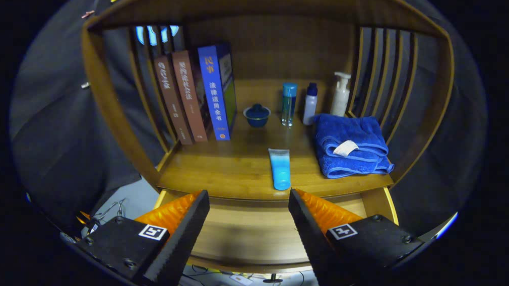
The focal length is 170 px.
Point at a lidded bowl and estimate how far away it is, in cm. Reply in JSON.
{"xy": [257, 115], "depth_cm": 44.8}
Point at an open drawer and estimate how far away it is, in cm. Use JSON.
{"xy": [247, 238], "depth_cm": 29.2}
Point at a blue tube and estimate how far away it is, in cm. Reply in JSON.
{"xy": [280, 168], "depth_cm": 32.7}
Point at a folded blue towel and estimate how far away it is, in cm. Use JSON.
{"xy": [350, 145], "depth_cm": 29.6}
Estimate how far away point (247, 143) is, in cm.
43.0
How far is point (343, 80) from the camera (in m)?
0.378
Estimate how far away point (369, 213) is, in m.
0.274
